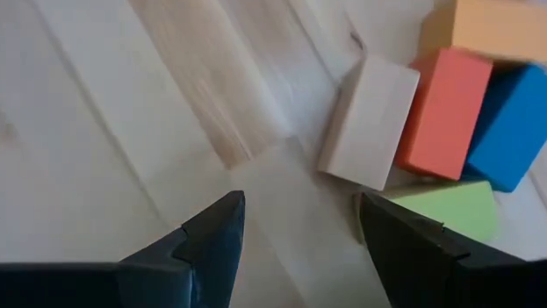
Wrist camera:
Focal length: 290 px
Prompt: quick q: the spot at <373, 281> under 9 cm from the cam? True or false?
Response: false

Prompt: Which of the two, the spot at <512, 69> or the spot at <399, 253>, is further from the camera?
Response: spot at <512, 69>

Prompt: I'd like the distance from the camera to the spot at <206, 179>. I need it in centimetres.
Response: 16.0

